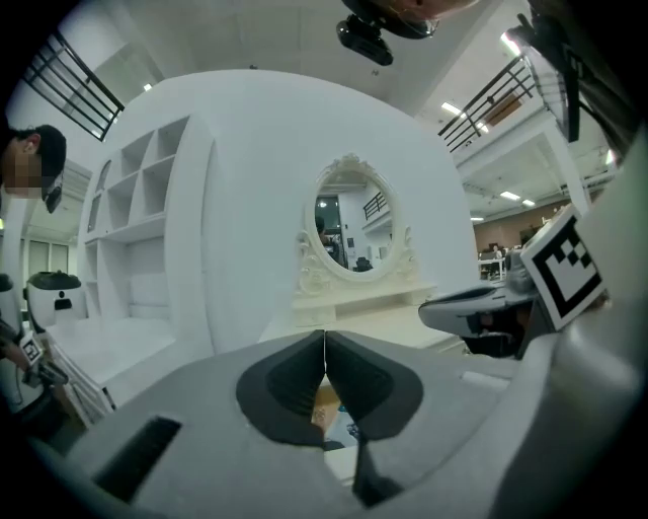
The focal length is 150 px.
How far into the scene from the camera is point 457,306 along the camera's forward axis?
118mm

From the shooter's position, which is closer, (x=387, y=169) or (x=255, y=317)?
(x=255, y=317)

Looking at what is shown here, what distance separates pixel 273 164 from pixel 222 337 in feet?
3.178

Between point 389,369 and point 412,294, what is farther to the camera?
point 412,294

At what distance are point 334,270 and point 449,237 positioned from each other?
84.6cm

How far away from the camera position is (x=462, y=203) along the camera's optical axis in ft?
3.082

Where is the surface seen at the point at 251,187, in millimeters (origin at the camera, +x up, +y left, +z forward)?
(377, 390, 728)

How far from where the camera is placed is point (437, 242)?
85.9 cm

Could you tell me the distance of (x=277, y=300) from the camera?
2.334ft

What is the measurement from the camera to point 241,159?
2.392 feet

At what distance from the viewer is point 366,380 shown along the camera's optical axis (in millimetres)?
65

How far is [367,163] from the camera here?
2.524 feet

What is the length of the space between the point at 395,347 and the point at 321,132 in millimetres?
1112

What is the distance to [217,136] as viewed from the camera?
2.344ft

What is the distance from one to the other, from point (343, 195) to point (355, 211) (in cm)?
11.3

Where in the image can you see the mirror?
[350,221]

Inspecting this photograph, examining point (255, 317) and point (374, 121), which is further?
point (374, 121)

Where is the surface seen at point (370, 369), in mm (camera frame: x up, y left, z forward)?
(-55, -22, 63)
